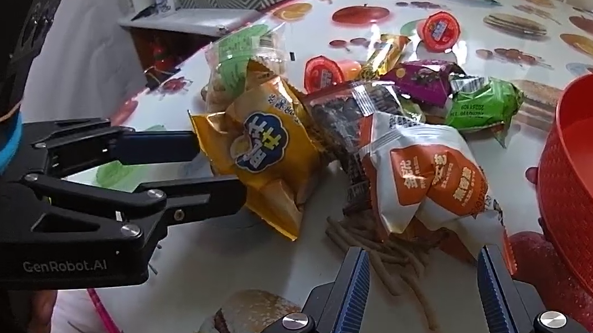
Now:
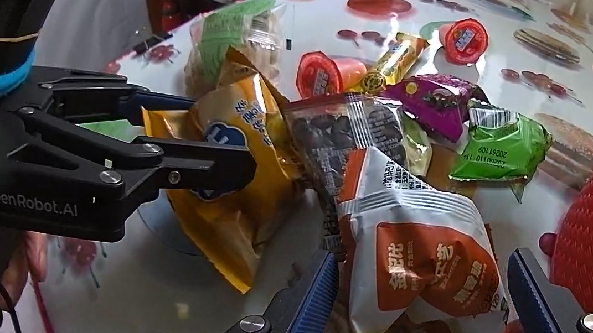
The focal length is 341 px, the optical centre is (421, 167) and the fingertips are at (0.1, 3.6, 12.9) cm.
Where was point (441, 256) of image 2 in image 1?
[438, 162]
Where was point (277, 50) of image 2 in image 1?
[283, 62]
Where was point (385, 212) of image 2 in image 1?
[395, 142]
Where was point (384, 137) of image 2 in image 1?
[385, 107]
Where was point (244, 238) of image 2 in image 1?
[288, 198]
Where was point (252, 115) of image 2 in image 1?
[282, 104]
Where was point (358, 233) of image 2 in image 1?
[377, 161]
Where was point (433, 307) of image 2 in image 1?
[439, 207]
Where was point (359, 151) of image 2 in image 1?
[367, 117]
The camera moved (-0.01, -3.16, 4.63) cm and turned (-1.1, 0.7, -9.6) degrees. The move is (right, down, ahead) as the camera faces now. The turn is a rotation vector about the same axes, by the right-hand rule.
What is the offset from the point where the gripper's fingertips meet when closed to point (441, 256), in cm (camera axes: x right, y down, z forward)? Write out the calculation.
In image 1: (438, 162)
Lens distortion: small
Corrected for the turn = (438, 162) rotated by (1.1, -0.7, 9.6) degrees = (435, 158)
Parallax in y = 158 - 256 = -98 px
Pixels from centre = 158 - 167 = -9 px
Depth = (focal length × move down - pixels from centre × move ahead) / parallax = (341 × (-3.16) - (-9) × 4.63) / (-98) = (-1077.56 - (-41.67)) / (-98) = -1035.89 / (-98) = 10.6 cm
Right of the camera = (x - centre x) × depth / focal length = (441 - 421) × 10.6 / 341 = 0.6 cm
Down from the camera = (y - centre y) × depth / focal length = (256 - 167) × 10.6 / 341 = 2.8 cm
From the fingertips = (right, down, depth) - fingertips = (0.6, 2.8, 10.6) - (0.1, 3.6, 12.9) = (0.5, -0.8, -2.3) cm
If I closed now, would that point be between the fingertips? maybe
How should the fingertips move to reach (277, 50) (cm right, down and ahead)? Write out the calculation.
In image 1: (283, 62)
Lens distortion: too large to triangulate
Estimated depth ≈ 24.1 cm
Right of the camera ≈ -11.4 cm
Down from the camera ≈ -9.3 cm
From the fingertips = (right, down, depth) - fingertips = (-11.4, -9.3, 24.1) - (0.1, 3.6, 12.9) = (-11.5, -12.9, 11.2) cm
If I closed now, would that point be between the fingertips? no
